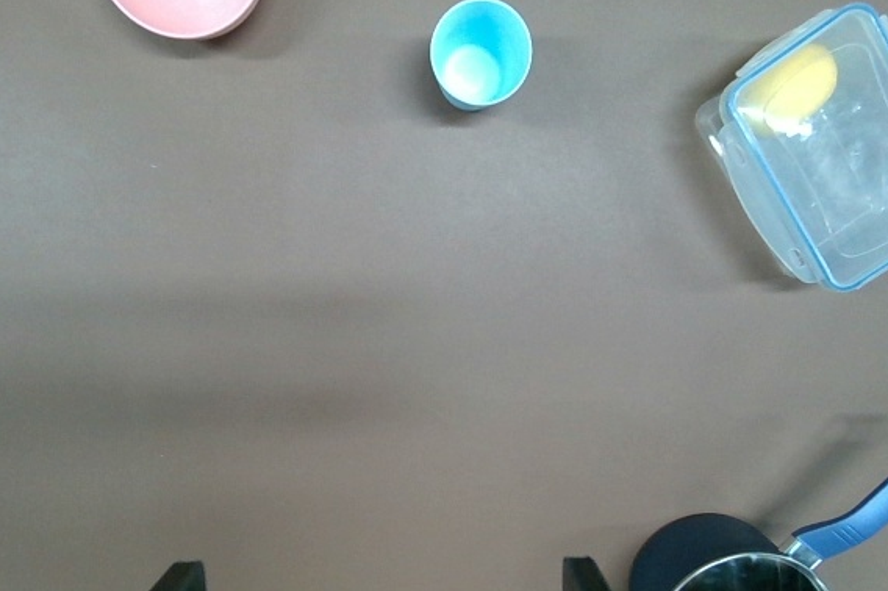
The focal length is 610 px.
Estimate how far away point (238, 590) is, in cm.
62.8
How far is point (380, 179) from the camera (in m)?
0.545
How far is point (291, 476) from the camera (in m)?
0.602
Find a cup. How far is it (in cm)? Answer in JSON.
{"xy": [480, 39], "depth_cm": 50.6}
